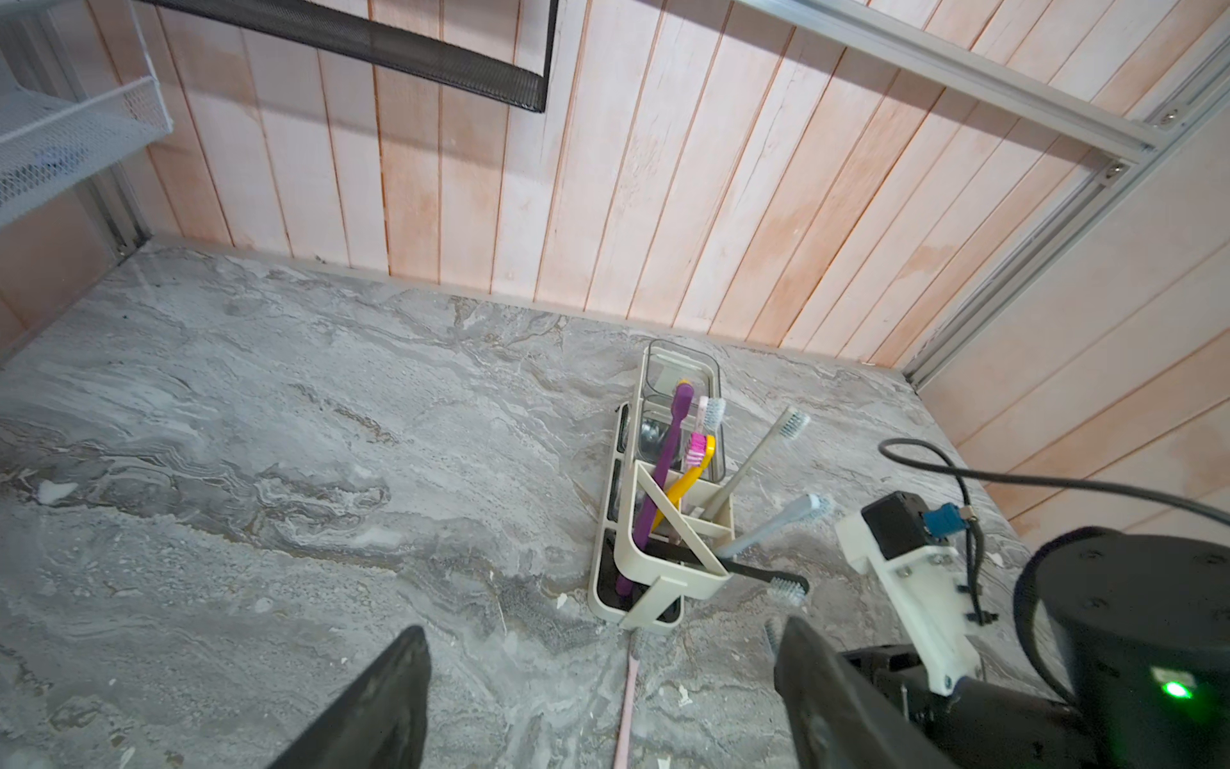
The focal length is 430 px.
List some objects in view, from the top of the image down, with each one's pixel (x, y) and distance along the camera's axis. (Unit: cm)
- purple toothbrush: [684, 393], 30.5 cm
- yellow toothbrush: [703, 447], 25.1 cm
- white toothbrush holder: [628, 587], 35.9 cm

